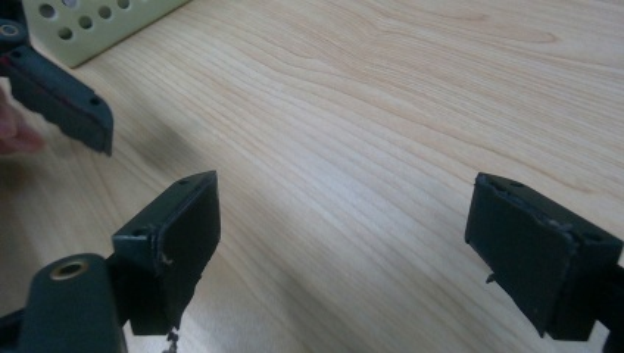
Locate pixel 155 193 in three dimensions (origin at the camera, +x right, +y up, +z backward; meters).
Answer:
(-0.077, -0.009, -0.158)

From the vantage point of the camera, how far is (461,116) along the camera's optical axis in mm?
161

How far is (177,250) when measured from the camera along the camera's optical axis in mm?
69

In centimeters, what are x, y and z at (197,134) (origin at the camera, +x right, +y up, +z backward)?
(-6.3, 2.3, -17.7)

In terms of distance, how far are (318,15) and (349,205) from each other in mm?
157

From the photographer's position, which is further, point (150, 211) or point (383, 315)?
point (383, 315)

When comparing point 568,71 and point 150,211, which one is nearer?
point 150,211

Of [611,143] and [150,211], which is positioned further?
[611,143]

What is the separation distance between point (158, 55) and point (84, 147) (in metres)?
0.086

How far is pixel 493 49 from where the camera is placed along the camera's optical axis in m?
0.187

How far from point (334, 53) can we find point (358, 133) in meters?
0.069

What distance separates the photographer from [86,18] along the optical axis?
21.9 cm

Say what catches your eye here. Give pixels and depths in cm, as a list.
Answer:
- perforated basket (94,25): 22.3 cm

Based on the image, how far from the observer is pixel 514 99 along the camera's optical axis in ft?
0.534

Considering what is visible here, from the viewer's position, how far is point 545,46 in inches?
7.18

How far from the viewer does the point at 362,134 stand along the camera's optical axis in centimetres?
16.3

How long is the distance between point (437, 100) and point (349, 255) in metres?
0.098

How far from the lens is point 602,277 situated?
6.2 cm
